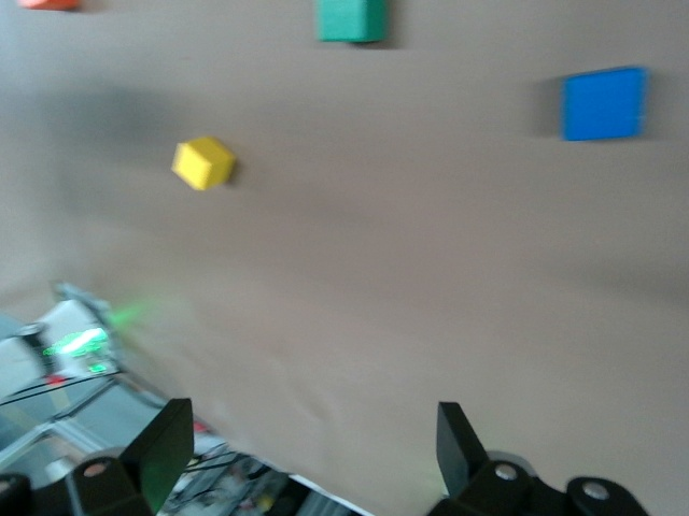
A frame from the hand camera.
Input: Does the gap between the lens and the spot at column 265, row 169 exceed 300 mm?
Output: Yes.
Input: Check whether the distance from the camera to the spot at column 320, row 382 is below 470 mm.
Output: No.
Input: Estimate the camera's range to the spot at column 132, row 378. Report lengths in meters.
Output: 1.063
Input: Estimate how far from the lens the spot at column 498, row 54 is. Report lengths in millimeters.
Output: 377
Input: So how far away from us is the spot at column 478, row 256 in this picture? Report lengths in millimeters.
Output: 473
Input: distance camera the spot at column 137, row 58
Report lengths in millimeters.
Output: 586
